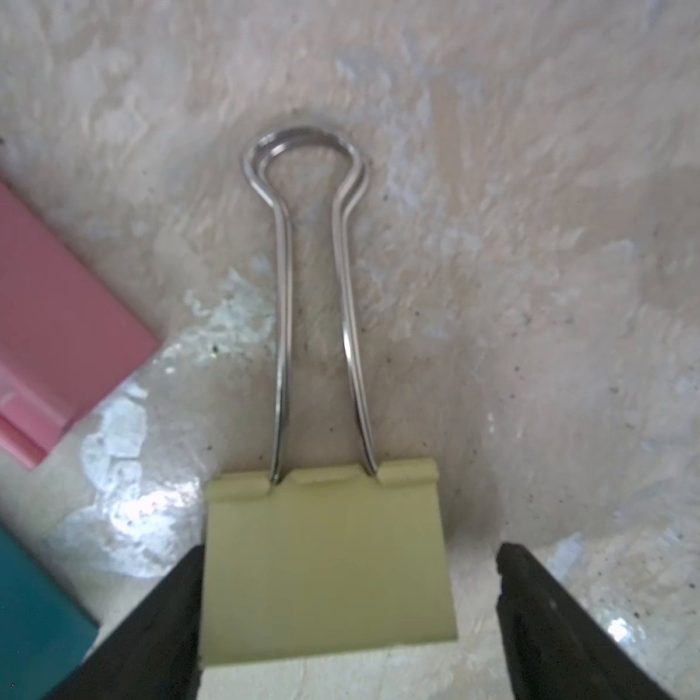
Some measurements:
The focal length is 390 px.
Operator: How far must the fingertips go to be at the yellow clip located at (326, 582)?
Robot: About 0.018 m
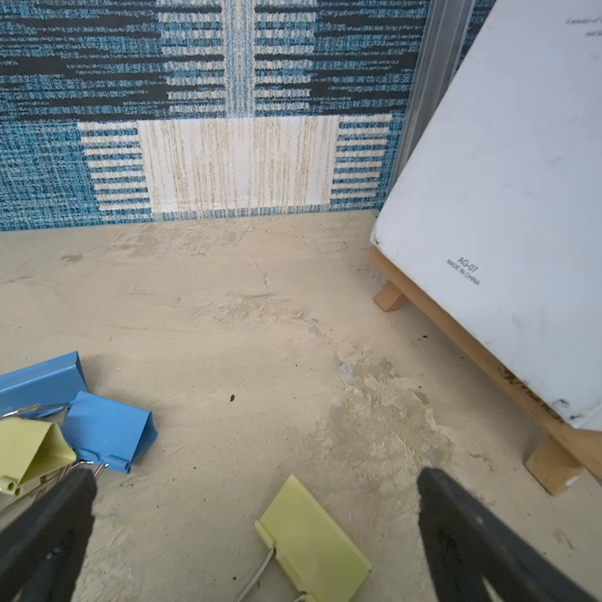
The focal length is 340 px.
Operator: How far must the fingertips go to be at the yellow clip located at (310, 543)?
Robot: About 0.112 m
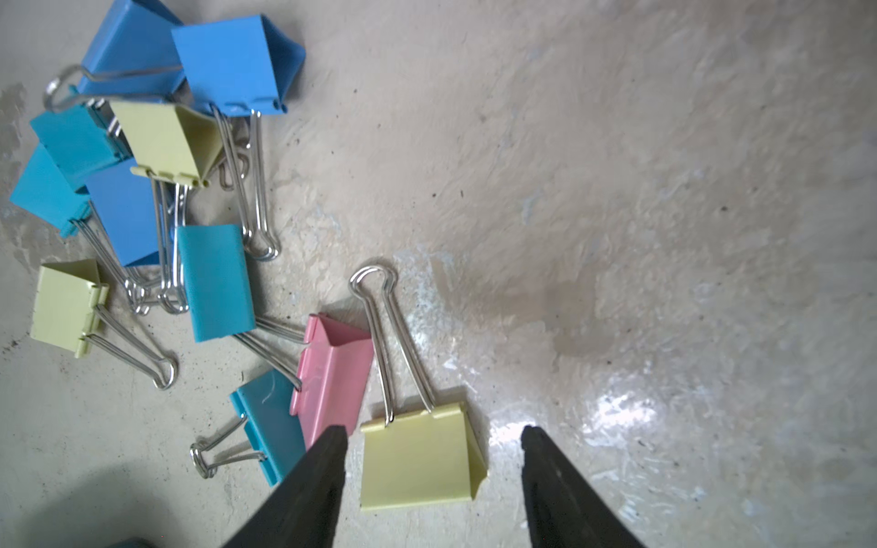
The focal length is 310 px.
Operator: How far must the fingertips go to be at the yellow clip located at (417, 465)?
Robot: About 0.045 m
